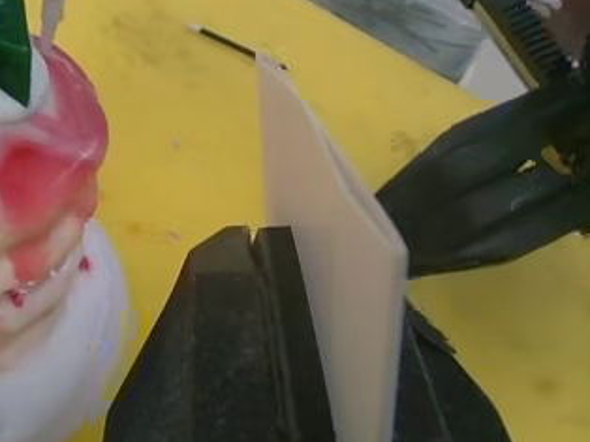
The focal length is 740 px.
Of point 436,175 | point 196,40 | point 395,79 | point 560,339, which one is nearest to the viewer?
point 436,175

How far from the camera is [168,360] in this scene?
0.217 feet

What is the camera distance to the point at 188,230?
0.246m

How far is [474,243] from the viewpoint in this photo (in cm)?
16.5

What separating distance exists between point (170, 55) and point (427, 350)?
0.923 ft

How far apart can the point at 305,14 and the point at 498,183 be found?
286 mm

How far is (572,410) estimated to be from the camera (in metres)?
0.261

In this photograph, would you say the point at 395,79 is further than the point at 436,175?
Yes

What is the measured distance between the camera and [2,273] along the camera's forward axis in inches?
5.72

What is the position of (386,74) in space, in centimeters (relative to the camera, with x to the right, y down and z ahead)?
(4.9, -8.0, 40.9)

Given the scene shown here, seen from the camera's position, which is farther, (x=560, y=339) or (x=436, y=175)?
(x=560, y=339)

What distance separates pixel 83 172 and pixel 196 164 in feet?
0.399

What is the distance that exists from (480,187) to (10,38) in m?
0.102

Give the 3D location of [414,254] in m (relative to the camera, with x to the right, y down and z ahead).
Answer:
(0.025, 0.007, 0.165)

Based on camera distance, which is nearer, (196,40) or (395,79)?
(196,40)

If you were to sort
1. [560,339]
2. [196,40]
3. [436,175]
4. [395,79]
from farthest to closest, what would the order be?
[395,79] > [196,40] > [560,339] > [436,175]

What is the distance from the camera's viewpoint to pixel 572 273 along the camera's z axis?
32.7 centimetres

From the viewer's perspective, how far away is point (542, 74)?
20.0 centimetres

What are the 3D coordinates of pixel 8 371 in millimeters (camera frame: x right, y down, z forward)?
(-66, 35, 166)

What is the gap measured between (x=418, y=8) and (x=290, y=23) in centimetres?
8.2

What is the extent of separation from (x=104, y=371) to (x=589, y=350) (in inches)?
7.51

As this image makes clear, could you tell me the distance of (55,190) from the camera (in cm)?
14.8

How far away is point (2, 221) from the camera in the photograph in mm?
137
